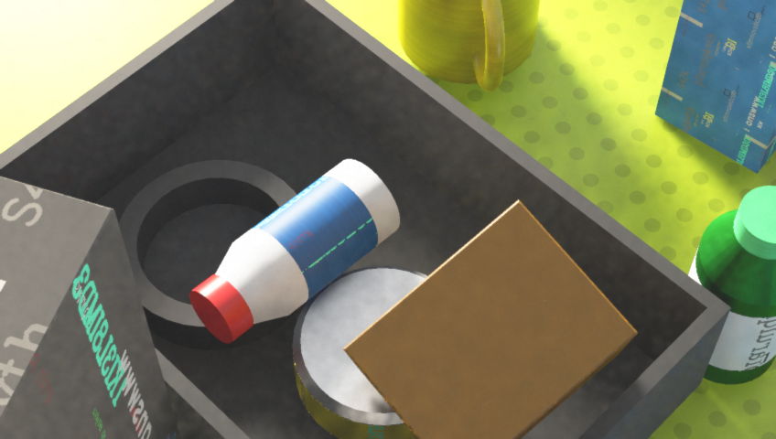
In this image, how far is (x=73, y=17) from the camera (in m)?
0.829

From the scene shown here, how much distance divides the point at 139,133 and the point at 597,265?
247 mm

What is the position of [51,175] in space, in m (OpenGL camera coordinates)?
(-0.167, 0.022, -0.712)

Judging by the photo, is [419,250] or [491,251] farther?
[419,250]

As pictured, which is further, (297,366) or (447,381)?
(297,366)

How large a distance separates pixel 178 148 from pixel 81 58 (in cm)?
9.0

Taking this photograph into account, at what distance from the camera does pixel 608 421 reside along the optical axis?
1.989ft

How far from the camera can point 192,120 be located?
77.6 cm

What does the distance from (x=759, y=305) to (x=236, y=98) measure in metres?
0.313

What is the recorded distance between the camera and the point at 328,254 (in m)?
0.669

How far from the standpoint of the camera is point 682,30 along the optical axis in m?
0.727

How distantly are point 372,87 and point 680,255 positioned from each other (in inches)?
7.13

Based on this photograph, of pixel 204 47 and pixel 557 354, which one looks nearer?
pixel 557 354

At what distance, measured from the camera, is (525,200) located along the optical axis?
2.288ft

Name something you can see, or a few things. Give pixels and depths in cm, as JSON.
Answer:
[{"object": "mug", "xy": [461, 40], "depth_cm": 77.1}]

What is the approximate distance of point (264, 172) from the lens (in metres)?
0.736

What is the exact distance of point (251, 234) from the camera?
0.667 m

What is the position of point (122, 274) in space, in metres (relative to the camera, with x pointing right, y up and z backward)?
(-0.098, -0.020, -0.527)
